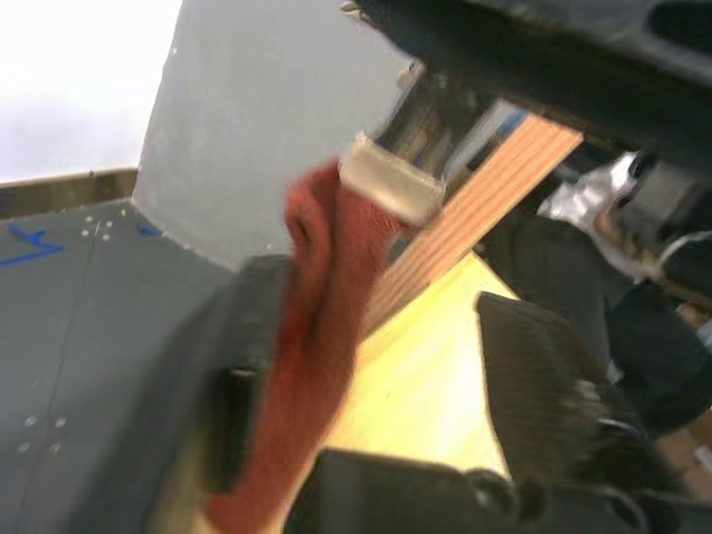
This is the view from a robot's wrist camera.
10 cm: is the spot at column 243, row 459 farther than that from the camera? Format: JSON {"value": false}
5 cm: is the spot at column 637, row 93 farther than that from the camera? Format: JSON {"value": true}
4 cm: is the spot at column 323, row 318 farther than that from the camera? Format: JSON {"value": true}
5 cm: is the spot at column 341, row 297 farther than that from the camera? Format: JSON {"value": true}
